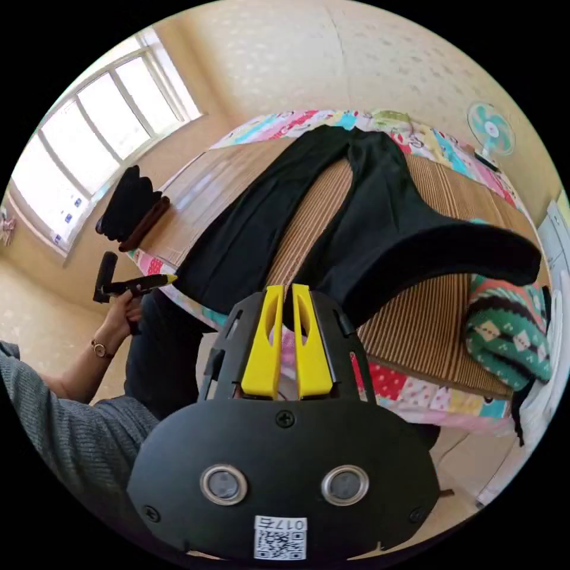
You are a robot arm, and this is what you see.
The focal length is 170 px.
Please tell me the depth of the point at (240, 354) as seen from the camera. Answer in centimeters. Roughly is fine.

7

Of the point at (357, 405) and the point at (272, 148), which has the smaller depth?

point at (357, 405)

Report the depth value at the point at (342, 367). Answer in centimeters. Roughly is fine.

7

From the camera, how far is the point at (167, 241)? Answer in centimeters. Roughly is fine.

48

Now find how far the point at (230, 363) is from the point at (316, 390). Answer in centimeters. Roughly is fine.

4

